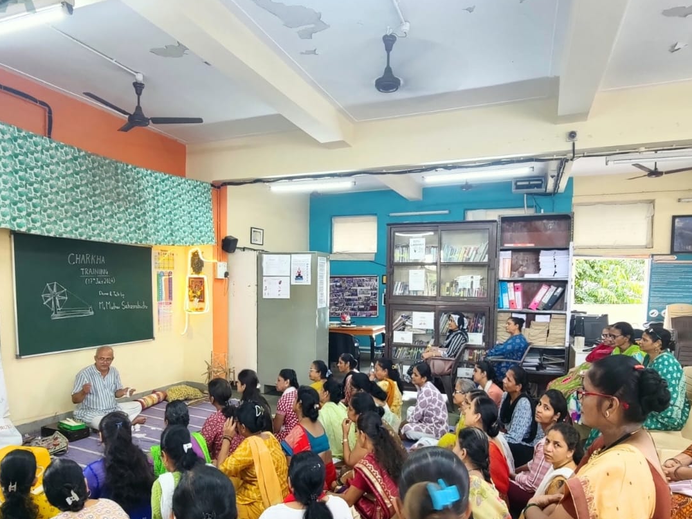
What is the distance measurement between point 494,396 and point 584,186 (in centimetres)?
579

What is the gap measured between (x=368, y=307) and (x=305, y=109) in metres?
4.90

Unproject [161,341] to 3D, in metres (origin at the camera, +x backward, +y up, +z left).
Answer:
(-5.81, -1.08, 2.37)

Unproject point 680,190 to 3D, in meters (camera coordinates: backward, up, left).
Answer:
(-7.76, 1.09, -5.44)

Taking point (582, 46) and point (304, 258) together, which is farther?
point (304, 258)

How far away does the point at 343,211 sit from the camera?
8.89 meters

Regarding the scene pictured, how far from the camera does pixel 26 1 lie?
2477 mm

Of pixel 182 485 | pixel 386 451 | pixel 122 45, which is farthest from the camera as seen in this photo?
pixel 122 45

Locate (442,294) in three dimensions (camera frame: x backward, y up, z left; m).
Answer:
(-6.04, -0.49, -1.26)

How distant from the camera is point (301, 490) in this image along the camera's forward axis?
1.71m

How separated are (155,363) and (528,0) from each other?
208 inches

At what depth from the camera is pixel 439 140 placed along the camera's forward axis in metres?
4.99

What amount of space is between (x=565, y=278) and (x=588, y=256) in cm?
323

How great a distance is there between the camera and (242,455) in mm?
2386

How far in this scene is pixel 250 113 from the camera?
5.30 m

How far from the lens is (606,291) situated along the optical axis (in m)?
8.24

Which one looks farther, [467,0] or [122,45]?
[122,45]

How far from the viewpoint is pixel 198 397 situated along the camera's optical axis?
230 inches

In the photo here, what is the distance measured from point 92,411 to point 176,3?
3703mm

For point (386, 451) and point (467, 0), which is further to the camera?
point (467, 0)

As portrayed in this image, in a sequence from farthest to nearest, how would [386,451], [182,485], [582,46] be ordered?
1. [582,46]
2. [386,451]
3. [182,485]

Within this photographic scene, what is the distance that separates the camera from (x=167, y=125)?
5.73 metres

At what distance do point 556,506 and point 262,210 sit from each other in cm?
653
